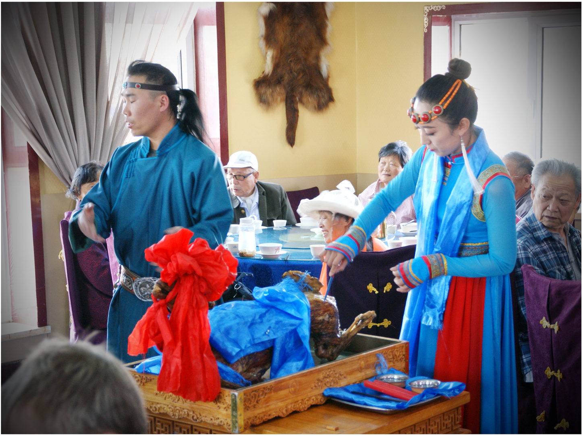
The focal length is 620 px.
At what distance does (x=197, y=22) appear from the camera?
5.18 metres

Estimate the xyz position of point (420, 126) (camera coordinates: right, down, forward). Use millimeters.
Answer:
(380, -267, 1804)

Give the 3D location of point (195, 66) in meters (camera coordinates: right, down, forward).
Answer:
(-0.81, -1.29, 5.24)

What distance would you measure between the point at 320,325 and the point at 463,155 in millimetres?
641

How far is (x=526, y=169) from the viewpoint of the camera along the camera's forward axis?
10.9 feet

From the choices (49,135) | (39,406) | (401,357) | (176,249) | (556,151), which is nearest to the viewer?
(39,406)

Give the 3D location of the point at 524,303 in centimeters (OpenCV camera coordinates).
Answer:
(88, 32, 232)

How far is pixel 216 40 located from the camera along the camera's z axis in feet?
17.0

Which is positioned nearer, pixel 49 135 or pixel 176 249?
pixel 176 249

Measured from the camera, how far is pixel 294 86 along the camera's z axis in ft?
18.6

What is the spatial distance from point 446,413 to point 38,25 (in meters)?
3.31

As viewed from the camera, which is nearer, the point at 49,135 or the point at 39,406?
the point at 39,406

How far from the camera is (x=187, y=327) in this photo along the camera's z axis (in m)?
1.46

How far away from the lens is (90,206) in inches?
77.3

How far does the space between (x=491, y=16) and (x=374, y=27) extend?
112cm

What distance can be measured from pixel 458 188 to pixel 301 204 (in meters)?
1.25

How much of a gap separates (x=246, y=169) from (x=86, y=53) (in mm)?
1280

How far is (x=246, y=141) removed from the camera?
540 centimetres

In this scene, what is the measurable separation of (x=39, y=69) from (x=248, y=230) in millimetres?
1723

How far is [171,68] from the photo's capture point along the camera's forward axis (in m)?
4.65

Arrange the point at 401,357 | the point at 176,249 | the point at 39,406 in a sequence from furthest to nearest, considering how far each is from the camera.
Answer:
the point at 401,357 → the point at 176,249 → the point at 39,406

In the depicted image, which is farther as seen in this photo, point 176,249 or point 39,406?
point 176,249

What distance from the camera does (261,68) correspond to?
546cm
